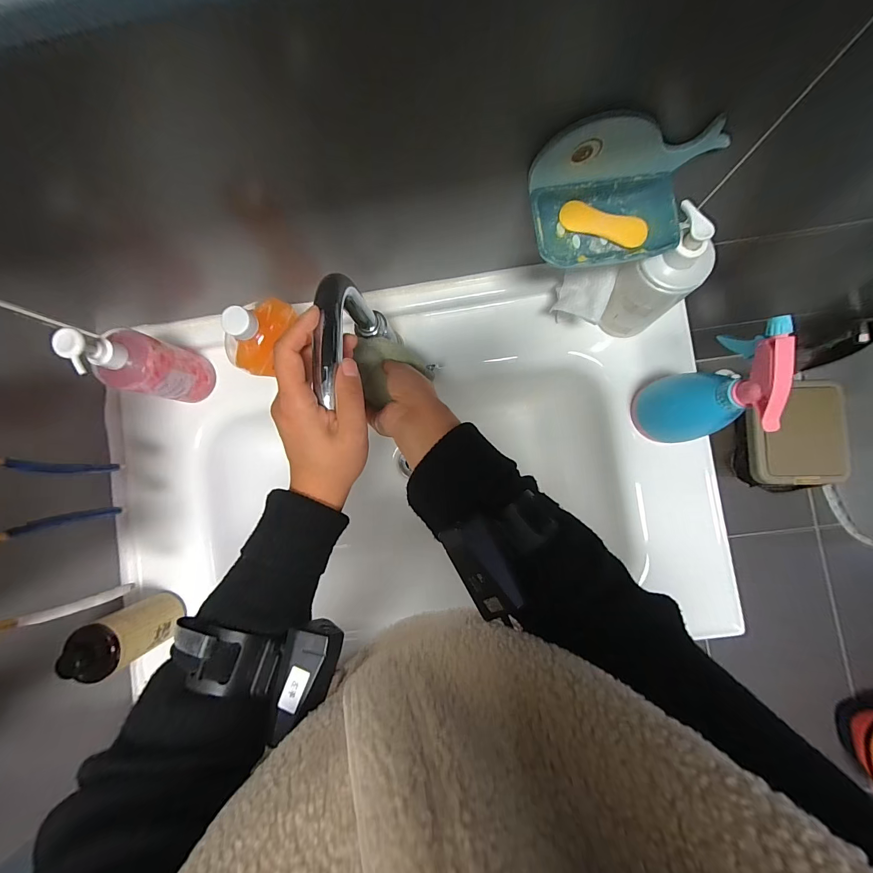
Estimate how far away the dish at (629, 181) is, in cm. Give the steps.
Endpoints: (543, 147), (727, 147)
True size ~ 15.8 cm
Size in pixels = 727 - 543 = 184 px
Focal length ~ 370 px
Depth = focal length * true size / size in pixels = 370 * 15.8 / 184 = 31.8 cm
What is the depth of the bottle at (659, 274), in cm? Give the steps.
Endpoints: (711, 222), (606, 333)
True size ~ 16.8 cm
Size in pixels = sqrt((711 - 606)**2 + (333 - 222)**2) = 153 px
Depth = focal length * true size / size in pixels = 370 * 16.8 / 153 = 40.6 cm
